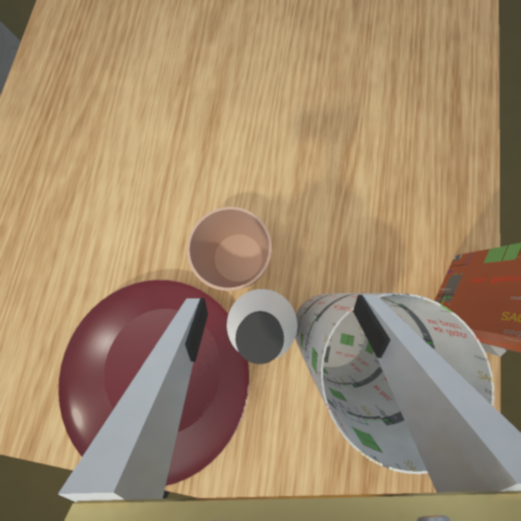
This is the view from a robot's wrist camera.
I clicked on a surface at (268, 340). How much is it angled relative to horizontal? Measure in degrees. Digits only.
0
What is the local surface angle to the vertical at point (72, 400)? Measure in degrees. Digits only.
56
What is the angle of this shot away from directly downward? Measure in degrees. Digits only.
9
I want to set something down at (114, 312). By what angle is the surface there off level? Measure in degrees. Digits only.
28
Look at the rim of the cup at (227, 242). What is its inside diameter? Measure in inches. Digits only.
3.5
